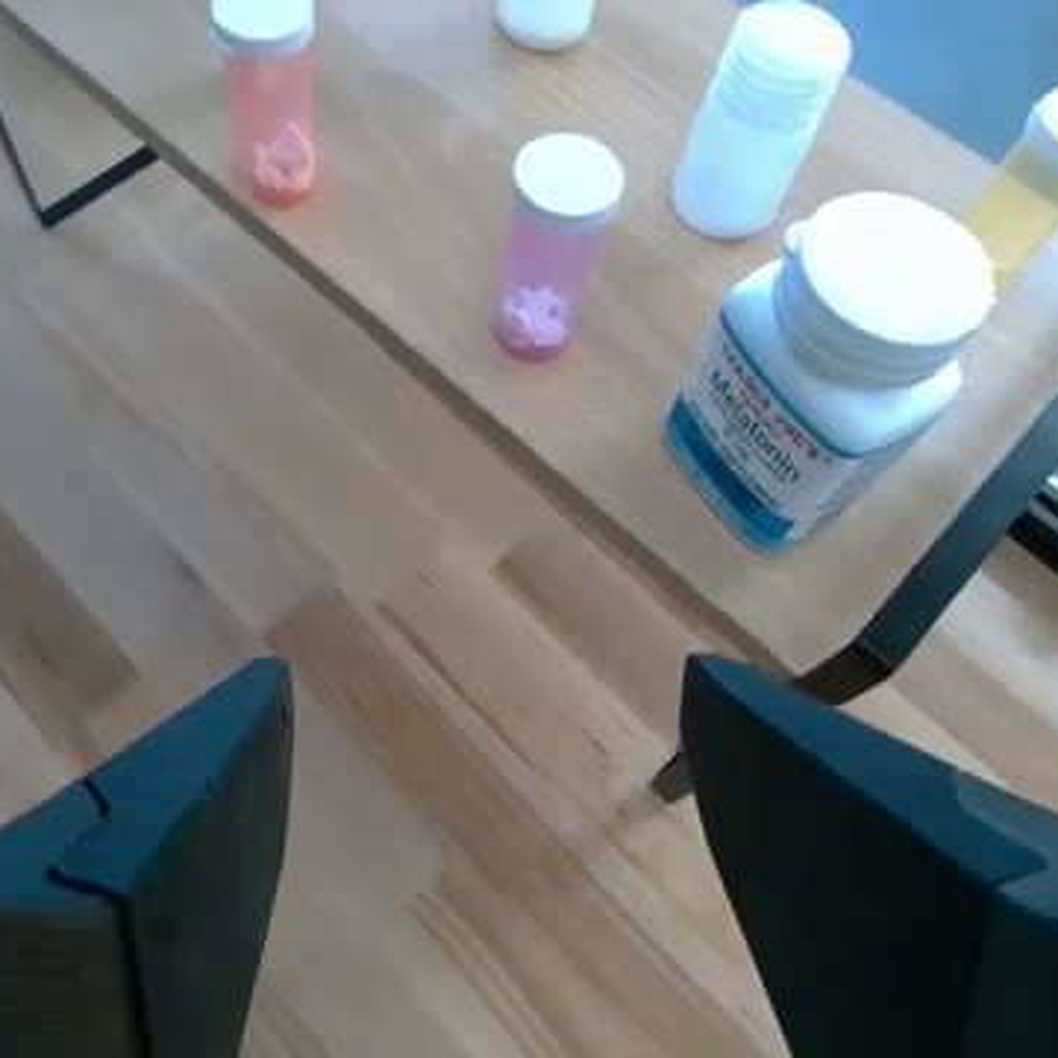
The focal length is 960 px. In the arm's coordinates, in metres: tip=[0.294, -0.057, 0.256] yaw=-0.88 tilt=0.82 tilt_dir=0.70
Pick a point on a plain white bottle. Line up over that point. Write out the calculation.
Plain white bottle: at (756, 110)
Where the gripper would land: (443, 912)
Error right in the picture ≈ 0.082 m
Error up in the picture ≈ 0.187 m
Picture right, in the arm's axes = (cos(yaw), sin(yaw)) = (cos(-0.88), sin(-0.88)) = (0.637, -0.771)
Picture up, in the arm's axes = (-sin(yaw), cos(yaw)) = (0.771, 0.637)
Move = error right × picture right + error up × picture up = 0.082 × (0.637, -0.771) + 0.187 × (0.771, 0.637) = (0.196, 0.056) m
New position = tip + move = (0.294, -0.057) + (0.196, 0.056) = (0.490, -0.001) m
Distance to move = √(0.196² + 0.056²) = 0.204 m
Lined up before the move (within 0.02 m)? 0.204 ≥ 0.02, so no
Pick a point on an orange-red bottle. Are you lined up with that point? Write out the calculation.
Orange-red bottle: at (268, 107)
Where the gripper would land: (443, 912)
Error right in the picture ≈ -0.053 m
Error up in the picture ≈ 0.196 m
Picture right, in the arm's axes = (cos(yaw), sin(yaw)) = (cos(-0.88), sin(-0.88)) = (0.637, -0.771)
Picture up, in the arm's axes = (-sin(yaw), cos(yaw)) = (0.771, 0.637)
Move = error right × picture right + error up × picture up = -0.053 × (0.637, -0.771) + 0.196 × (0.771, 0.637) = (0.117, 0.166) m
New position = tip + move = (0.294, -0.057) + (0.117, 0.166) = (0.411, 0.109) m
Distance to move = √(0.117² + 0.166²) = 0.203 m
Lined up (within 0.02 m)? 0.203 ≥ 0.02, so no
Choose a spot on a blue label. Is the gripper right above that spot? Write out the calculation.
Blue label: at (774, 436)
Where the gripper would land: (443, 912)
Error right in the picture ≈ 0.071 m
Error up in the picture ≈ 0.086 m
Picture right, in the arm's axes = (cos(yaw), sin(yaw)) = (cos(-0.88), sin(-0.88)) = (0.637, -0.771)
Picture up, in the arm's axes = (-sin(yaw), cos(yaw)) = (0.771, 0.637)
Move = error right × picture right + error up × picture up = 0.071 × (0.637, -0.771) + 0.086 × (0.771, 0.637) = (0.112, 0.000) m
New position = tip + move = (0.294, -0.057) + (0.112, 0.000) = (0.406, -0.057) m
Distance to move = √(0.112² + 0.000²) = 0.112 m
Lined up (within 0.02 m)? 0.112 ≥ 0.02, so no
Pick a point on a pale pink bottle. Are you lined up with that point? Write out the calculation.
Pale pink bottle: at (551, 242)
Where the gripper would land: (443, 912)
Error right in the picture ≈ 0.022 m
Error up in the picture ≈ 0.135 m
Picture right, in the arm's axes = (cos(yaw), sin(yaw)) = (cos(-0.88), sin(-0.88)) = (0.637, -0.771)
Picture up, in the arm's axes = (-sin(yaw), cos(yaw)) = (0.771, 0.637)
Move = error right × picture right + error up × picture up = 0.022 × (0.637, -0.771) + 0.135 × (0.771, 0.637) = (0.118, 0.069) m
New position = tip + move = (0.294, -0.057) + (0.118, 0.069) = (0.412, 0.012) m
Distance to move = √(0.118² + 0.069²) = 0.137 m
Lined up (within 0.02 m)? 0.137 ≥ 0.02, so no
